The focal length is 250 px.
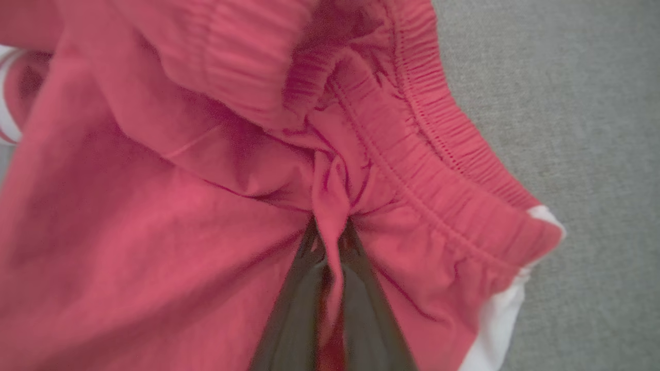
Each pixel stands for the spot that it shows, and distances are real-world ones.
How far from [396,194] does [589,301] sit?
7.7cm

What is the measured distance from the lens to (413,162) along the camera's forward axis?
91mm

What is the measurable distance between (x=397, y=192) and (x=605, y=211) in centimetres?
7.8

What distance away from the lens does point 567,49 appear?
0.10 m

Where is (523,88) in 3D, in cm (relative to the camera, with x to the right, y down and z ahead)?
(7.8, -4.3, 9.8)

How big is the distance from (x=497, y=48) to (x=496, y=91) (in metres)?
0.02

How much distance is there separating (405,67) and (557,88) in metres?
0.06

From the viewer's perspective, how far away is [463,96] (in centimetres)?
9.8

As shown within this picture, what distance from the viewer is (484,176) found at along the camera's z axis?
0.294ft

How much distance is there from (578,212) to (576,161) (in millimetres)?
20

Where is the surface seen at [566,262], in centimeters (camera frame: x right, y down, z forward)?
(8.3, 2.3, 8.5)

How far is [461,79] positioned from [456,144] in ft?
0.10

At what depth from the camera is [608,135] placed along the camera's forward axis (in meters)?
0.09

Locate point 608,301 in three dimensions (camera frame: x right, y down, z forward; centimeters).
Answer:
(9.8, 3.7, 8.2)

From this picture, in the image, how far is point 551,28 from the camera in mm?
104

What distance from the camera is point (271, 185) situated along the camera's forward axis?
3.48 inches

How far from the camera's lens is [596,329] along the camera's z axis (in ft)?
0.27

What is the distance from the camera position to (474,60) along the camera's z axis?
0.334 ft
